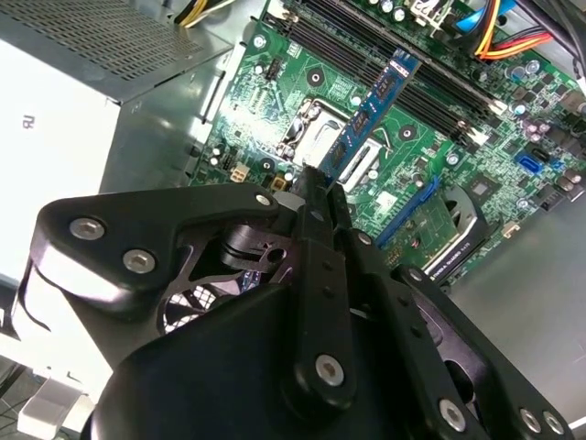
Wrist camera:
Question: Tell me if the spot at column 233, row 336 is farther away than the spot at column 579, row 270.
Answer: nope

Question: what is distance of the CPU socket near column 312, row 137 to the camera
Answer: The camera is 0.262 m from the CPU socket near column 312, row 137.

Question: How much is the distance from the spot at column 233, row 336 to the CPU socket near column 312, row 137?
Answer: 0.209 m or so.

